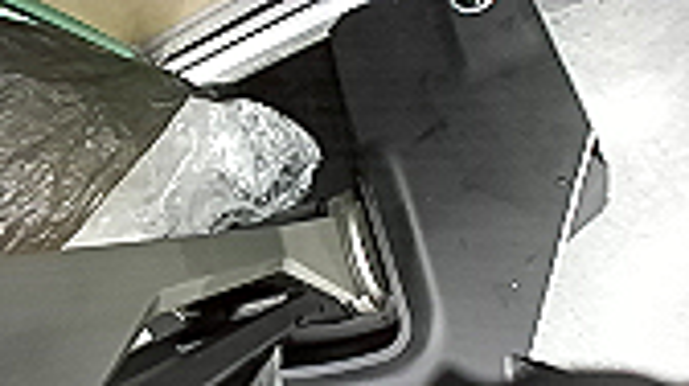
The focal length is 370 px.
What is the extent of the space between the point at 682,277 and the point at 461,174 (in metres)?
0.416

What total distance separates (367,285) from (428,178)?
5.41 inches

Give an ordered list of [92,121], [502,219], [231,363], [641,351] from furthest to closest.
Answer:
[641,351] > [502,219] > [92,121] > [231,363]

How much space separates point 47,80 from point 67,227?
10.2 centimetres

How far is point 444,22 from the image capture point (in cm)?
41.0

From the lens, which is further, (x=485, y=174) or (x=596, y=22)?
(x=596, y=22)

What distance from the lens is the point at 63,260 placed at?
0.118 metres

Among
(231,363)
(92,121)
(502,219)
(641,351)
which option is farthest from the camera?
(641,351)

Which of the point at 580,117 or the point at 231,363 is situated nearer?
the point at 231,363

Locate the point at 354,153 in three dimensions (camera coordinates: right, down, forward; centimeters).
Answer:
(1.3, -4.4, 42.2)

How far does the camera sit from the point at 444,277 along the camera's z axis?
364 millimetres

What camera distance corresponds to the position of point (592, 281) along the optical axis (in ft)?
1.981

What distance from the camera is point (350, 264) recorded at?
1.009ft

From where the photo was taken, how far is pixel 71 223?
246 mm

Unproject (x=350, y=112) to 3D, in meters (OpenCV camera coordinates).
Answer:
(0.008, -0.093, 0.430)

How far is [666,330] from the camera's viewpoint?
564 millimetres

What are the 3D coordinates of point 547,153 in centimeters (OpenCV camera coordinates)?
(19.6, -3.8, 35.6)

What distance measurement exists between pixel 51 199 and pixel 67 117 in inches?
2.26

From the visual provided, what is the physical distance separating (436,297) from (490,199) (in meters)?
0.110

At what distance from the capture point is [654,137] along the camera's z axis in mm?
583

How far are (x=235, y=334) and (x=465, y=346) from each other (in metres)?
0.240

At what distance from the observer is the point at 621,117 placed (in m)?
0.599

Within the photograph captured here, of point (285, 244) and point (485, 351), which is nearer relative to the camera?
point (285, 244)
